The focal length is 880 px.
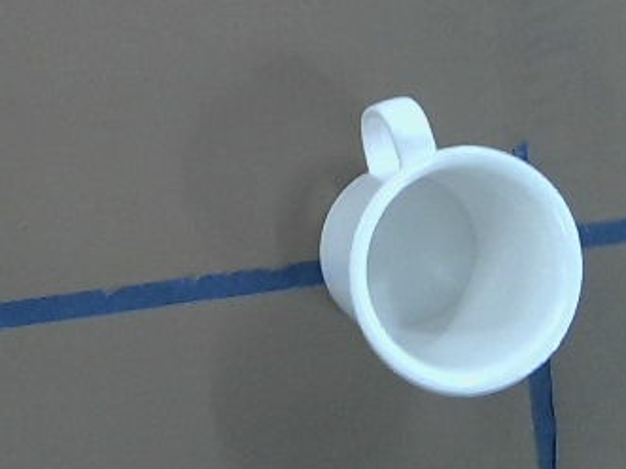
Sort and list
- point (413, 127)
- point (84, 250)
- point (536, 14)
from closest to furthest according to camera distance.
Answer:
point (413, 127) < point (84, 250) < point (536, 14)

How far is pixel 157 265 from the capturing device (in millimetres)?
343

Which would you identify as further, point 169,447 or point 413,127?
point 169,447

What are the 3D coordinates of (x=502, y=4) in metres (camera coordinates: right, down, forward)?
(0.079, -0.096, 0.369)

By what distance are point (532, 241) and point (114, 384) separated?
16.6 cm

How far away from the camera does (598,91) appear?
38.1 centimetres

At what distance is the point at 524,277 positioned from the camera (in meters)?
0.330

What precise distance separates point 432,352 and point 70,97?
0.546ft

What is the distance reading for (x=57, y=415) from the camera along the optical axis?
33.7 cm

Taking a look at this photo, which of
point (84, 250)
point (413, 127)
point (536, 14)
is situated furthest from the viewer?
point (536, 14)

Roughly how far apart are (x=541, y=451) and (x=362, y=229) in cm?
14.6

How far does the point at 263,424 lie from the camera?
0.356 metres

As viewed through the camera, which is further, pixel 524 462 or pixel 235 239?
pixel 524 462

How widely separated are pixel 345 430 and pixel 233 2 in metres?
0.178

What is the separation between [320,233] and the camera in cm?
35.7

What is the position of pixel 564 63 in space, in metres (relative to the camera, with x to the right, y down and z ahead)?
(0.105, -0.072, 0.377)

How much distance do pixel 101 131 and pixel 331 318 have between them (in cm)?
11.9

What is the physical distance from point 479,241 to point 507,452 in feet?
0.310

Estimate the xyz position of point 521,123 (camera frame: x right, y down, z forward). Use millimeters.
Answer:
(86, -46, 374)

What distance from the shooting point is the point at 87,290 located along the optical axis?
0.337 meters

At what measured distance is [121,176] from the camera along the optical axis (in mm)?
337

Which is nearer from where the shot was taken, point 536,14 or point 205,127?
point 205,127

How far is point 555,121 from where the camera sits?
1.237 ft
